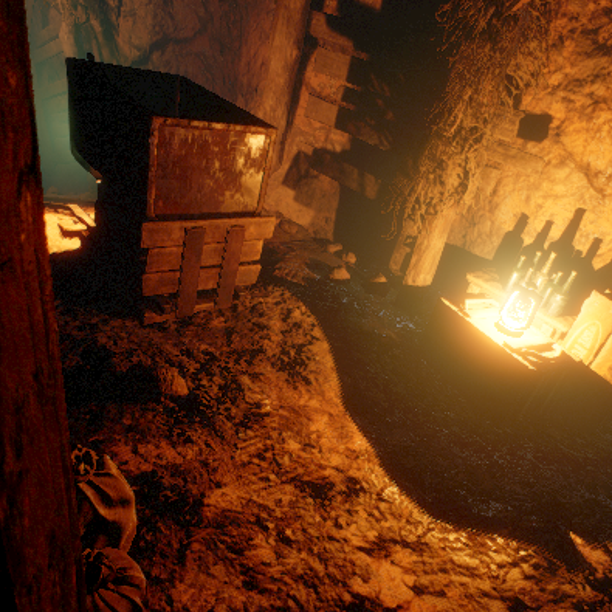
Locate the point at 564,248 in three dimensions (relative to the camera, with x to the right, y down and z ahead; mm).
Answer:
(2569, -546, 4925)

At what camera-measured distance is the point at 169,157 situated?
360cm

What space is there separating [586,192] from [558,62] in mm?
1109

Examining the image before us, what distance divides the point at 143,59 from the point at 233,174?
6773 millimetres

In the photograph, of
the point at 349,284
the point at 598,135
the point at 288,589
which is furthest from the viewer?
the point at 349,284

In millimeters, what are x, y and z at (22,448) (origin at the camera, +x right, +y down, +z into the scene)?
(-401, 205, 698)

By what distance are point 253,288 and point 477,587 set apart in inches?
126

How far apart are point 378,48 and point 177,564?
17.0 feet

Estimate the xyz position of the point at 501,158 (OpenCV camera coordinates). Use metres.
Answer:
(1.80, -1.32, 4.69)

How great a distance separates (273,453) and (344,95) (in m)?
4.36

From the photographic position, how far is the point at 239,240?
416cm

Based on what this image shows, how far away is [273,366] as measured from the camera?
391 cm

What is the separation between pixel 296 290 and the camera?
493 cm

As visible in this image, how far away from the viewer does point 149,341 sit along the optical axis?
12.3ft

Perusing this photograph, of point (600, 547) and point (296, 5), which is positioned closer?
point (600, 547)

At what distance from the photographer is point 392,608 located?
2274mm

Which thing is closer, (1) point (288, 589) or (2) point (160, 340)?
(1) point (288, 589)

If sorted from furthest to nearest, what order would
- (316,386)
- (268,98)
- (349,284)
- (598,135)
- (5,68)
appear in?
(268,98)
(349,284)
(598,135)
(316,386)
(5,68)

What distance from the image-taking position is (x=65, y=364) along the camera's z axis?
3188 mm

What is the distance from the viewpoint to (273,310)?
4.50 m

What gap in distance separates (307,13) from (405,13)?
3.79 feet

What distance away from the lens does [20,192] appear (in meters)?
0.61

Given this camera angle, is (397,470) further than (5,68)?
Yes
